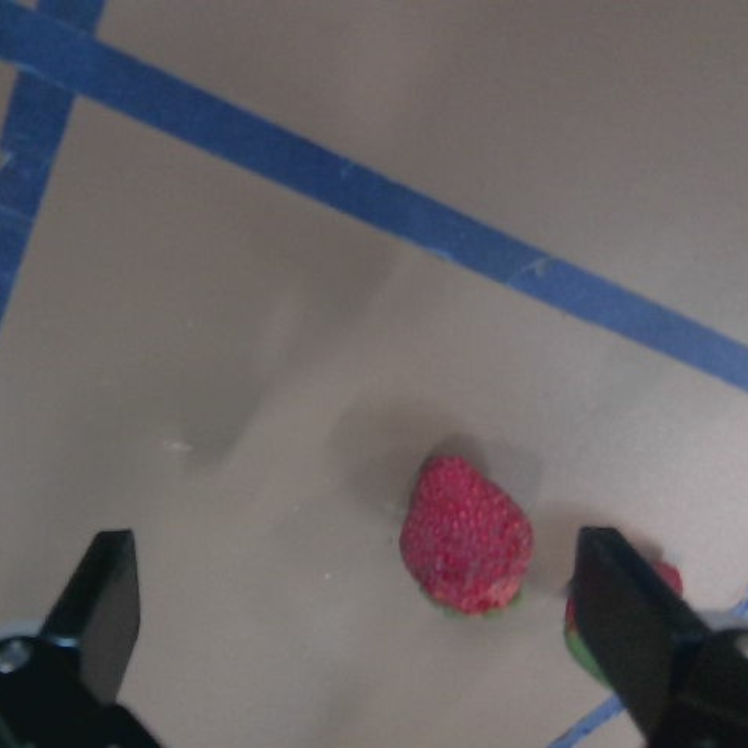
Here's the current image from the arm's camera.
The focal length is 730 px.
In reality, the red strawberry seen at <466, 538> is 3.0 cm wide.
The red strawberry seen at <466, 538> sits 16.8 cm from the camera.
